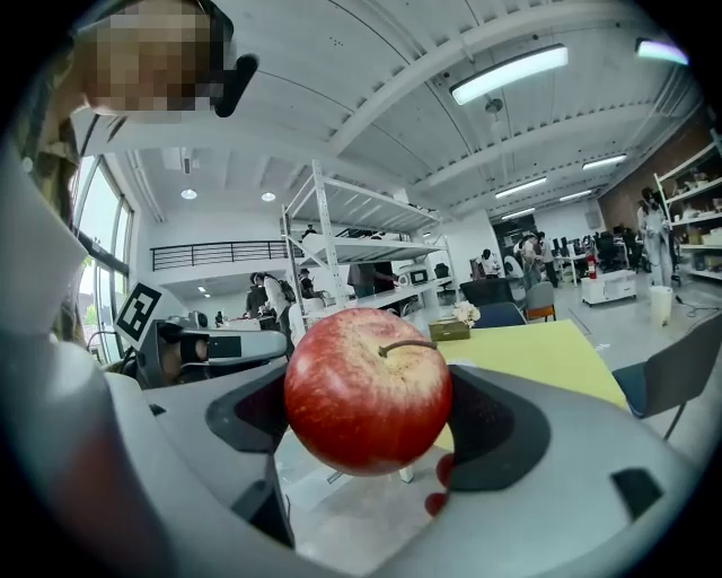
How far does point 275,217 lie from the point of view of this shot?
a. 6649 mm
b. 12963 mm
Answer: a
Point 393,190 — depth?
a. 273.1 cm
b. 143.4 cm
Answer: a
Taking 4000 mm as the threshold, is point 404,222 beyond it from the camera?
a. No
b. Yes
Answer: a
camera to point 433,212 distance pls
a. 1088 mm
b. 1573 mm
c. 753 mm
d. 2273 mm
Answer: d
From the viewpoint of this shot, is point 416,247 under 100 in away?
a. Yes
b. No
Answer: a
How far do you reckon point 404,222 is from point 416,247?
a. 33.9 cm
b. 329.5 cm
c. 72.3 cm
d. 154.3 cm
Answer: c
